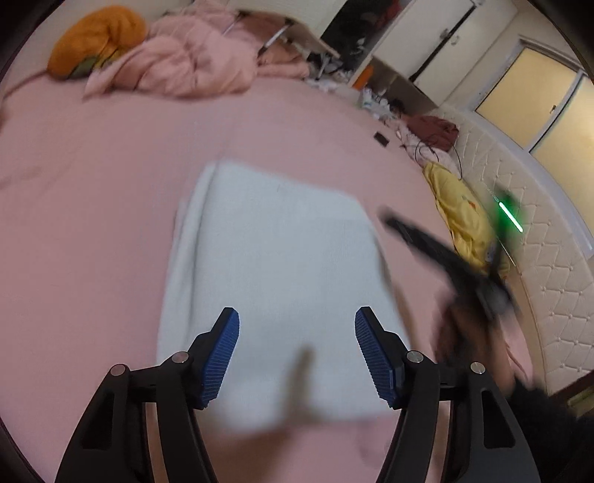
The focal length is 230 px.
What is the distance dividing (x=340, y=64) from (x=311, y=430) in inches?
68.55

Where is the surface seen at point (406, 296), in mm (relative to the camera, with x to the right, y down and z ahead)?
(176, 71, 329)

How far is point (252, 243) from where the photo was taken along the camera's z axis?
0.597 feet

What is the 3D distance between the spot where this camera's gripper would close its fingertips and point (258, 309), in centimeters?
3.8

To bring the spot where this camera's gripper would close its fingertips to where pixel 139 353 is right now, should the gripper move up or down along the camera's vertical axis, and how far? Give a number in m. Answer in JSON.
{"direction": "down", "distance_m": 0.043}

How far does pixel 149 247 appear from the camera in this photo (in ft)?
0.608

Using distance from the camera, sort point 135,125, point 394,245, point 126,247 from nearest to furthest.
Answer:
point 126,247 < point 135,125 < point 394,245

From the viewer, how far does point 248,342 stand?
0.475 feet

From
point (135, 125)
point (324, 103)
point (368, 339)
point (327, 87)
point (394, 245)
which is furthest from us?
point (327, 87)

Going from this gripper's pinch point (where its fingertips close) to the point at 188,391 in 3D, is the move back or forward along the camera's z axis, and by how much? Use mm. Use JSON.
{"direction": "back", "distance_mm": 72}

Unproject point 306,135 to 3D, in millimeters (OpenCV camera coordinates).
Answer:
(26, -284, 507)

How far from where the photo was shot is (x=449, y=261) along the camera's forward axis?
0.162 meters

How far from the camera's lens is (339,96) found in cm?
119.7

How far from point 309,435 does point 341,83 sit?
169.7 cm

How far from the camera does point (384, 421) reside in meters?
0.184

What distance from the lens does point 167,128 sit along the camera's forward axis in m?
0.295

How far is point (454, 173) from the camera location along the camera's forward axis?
0.954 metres

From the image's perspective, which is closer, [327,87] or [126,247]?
[126,247]

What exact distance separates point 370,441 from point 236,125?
1.762ft

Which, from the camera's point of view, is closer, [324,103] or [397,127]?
[324,103]

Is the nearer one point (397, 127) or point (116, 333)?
point (116, 333)

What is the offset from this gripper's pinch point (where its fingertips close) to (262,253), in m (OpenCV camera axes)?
(-0.027, -0.034, 0.052)

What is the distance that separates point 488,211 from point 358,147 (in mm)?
811

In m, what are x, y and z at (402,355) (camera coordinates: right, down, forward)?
(0.040, 0.039, 0.073)

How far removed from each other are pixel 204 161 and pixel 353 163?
1.255 feet

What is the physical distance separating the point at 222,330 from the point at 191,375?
3.0 cm

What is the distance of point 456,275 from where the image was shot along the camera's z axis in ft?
0.518
